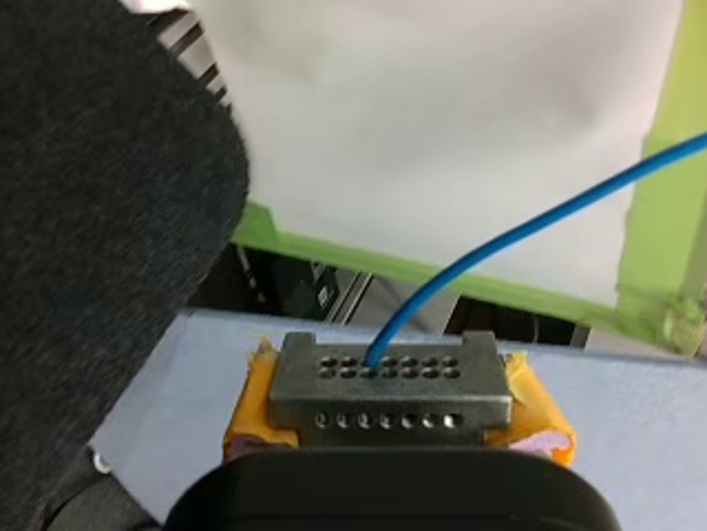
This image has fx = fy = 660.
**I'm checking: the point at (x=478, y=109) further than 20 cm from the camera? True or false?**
true

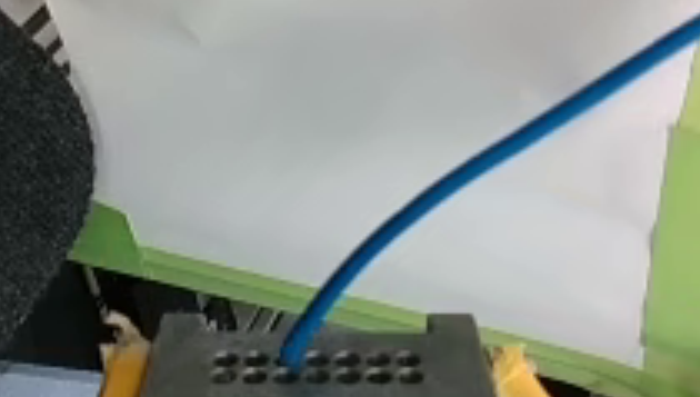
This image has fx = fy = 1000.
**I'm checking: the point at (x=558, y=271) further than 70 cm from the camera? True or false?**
false

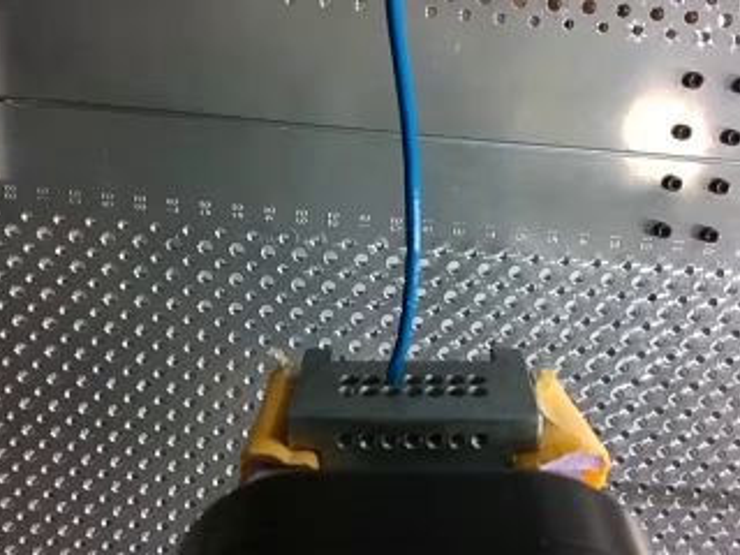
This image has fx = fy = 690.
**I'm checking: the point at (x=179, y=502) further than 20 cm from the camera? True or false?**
true

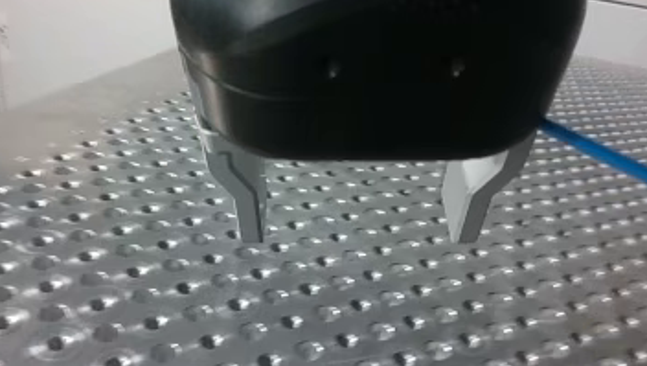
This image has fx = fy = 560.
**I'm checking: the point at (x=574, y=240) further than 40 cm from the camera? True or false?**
false

